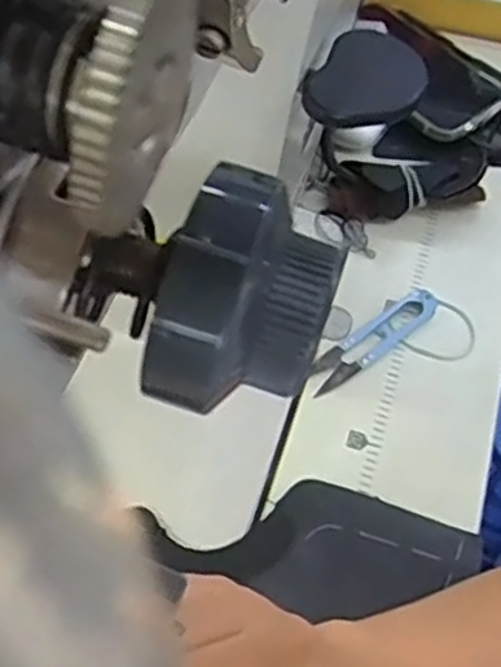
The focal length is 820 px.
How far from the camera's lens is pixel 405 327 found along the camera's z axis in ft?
1.673

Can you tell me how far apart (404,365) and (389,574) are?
0.420 feet

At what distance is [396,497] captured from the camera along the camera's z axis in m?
0.446

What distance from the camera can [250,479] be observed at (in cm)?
45.3

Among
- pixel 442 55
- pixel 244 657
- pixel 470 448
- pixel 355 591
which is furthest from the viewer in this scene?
pixel 442 55

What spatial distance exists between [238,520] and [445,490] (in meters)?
0.115

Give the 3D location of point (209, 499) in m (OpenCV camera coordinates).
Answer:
(-0.022, 0.088, 0.441)

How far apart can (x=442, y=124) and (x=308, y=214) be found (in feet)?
0.414

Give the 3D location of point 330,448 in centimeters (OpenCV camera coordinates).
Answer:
(4.6, 6.5, 46.7)

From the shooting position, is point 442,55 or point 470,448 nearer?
point 470,448

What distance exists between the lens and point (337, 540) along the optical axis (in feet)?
1.419

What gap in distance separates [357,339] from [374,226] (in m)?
0.092

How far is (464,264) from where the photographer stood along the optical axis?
0.547 meters

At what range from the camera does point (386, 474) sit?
455 mm

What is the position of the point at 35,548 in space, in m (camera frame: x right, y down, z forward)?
(-0.102, 0.102, 0.392)

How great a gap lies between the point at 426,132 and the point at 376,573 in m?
0.321

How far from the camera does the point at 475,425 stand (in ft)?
1.572

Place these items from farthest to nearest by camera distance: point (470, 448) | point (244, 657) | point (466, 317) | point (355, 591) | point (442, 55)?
point (442, 55) → point (466, 317) → point (470, 448) → point (355, 591) → point (244, 657)

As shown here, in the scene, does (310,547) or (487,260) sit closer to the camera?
(310,547)

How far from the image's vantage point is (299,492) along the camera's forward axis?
445 millimetres

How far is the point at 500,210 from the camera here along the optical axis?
566 mm

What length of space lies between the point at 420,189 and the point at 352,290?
0.083 meters

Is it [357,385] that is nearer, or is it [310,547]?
[310,547]
